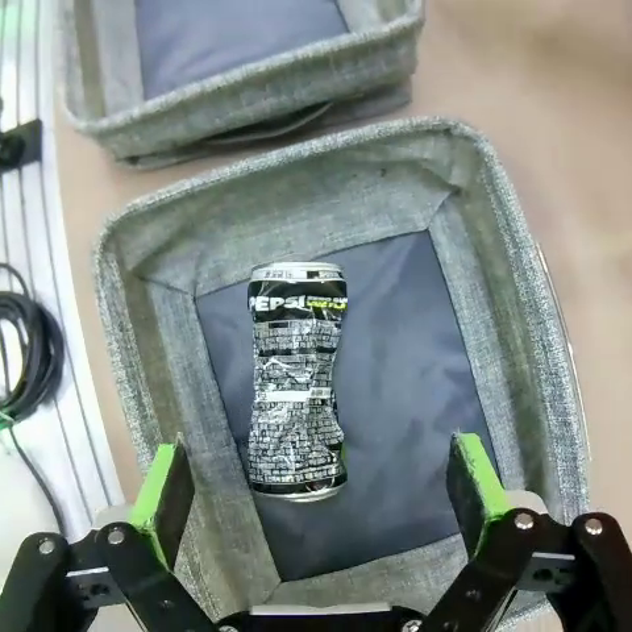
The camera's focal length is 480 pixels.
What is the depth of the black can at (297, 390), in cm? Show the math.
Actual span ≈ 13.3 cm
Opposite edges: (297, 262), (297, 500)
Span in the image = 500 - 262 = 238 px
Depth = focal length · actual span / span in the image = 480 · 13.3 / 238 = 26.8 cm
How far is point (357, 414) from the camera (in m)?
0.30
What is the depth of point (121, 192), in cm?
31.8
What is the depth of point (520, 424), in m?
0.28
